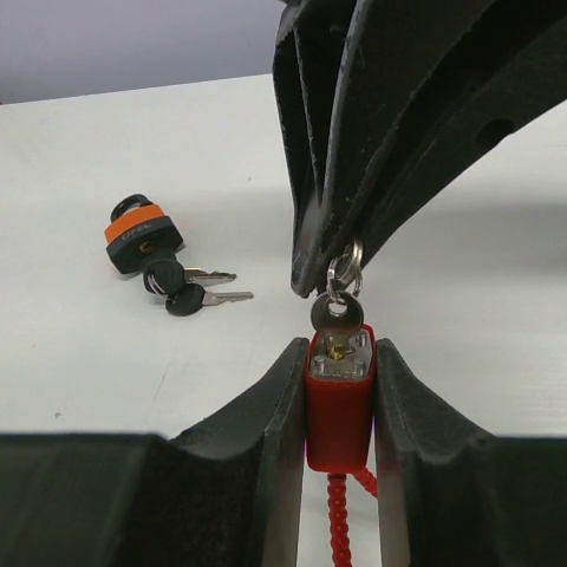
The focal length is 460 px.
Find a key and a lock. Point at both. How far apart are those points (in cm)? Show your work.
Key: at (193, 298), depth ≈ 27.7 cm
Lock: at (141, 230), depth ≈ 29.8 cm
Gap across the image ≈ 6.0 cm
Depth gap = 29.8 − 27.7 = 2.1 cm
Distance = √(gap across the image² + depth gap²) = √(6.0² + 2.1²) = 6.4 cm
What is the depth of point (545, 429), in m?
0.198
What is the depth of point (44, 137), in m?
0.470
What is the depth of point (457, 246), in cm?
27.4
